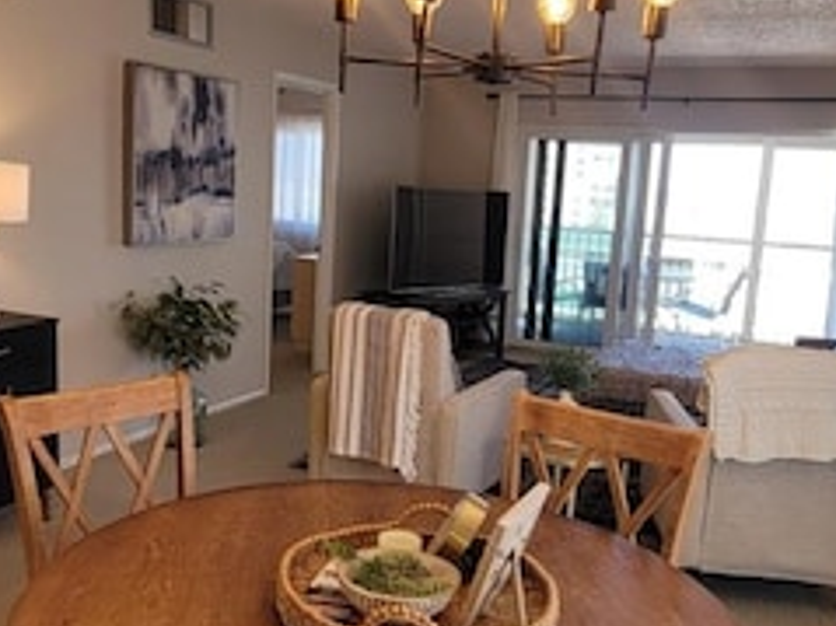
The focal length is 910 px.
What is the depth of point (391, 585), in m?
1.394
